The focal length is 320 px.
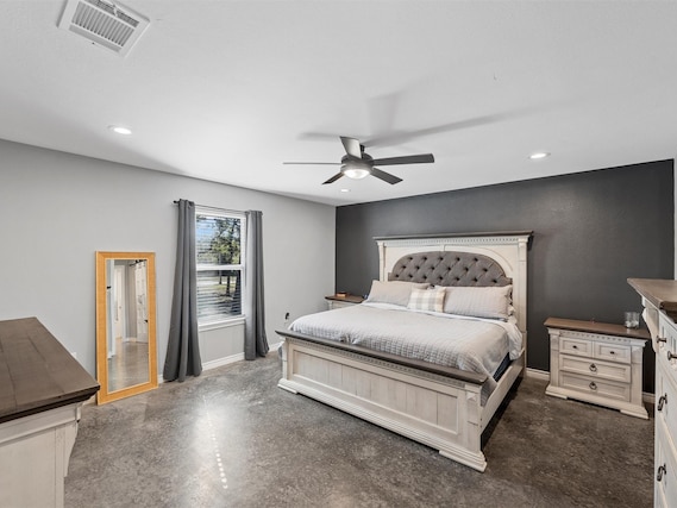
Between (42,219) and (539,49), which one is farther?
(42,219)

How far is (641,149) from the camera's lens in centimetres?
295

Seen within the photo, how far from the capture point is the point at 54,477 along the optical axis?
30.1 inches

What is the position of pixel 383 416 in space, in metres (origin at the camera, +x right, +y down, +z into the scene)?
(0.38, 1.39, 2.76)

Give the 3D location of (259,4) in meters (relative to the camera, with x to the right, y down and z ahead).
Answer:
(-0.30, -0.95, 1.21)

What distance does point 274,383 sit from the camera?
3.59 meters

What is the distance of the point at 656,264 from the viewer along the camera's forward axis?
3.33 meters

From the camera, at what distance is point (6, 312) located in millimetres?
2542

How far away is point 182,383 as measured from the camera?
3544 millimetres

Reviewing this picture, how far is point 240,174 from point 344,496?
10.3 ft

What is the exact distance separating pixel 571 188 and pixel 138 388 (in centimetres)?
521

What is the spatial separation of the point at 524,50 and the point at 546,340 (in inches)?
135

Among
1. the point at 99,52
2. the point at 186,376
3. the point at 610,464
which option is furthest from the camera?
the point at 186,376

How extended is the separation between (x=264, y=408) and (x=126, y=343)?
1.67 metres

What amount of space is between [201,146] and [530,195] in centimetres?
372

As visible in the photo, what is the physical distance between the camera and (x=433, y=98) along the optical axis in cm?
196

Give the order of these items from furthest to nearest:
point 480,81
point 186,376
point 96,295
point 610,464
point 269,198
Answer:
point 269,198 > point 186,376 > point 96,295 > point 610,464 > point 480,81

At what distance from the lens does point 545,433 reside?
2.72 m

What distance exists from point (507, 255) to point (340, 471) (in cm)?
318

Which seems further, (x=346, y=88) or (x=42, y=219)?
(x=42, y=219)

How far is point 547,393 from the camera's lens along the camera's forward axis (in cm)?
343

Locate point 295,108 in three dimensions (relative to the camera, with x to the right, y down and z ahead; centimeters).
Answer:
(-28, -94, 206)

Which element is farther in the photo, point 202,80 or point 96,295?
point 96,295
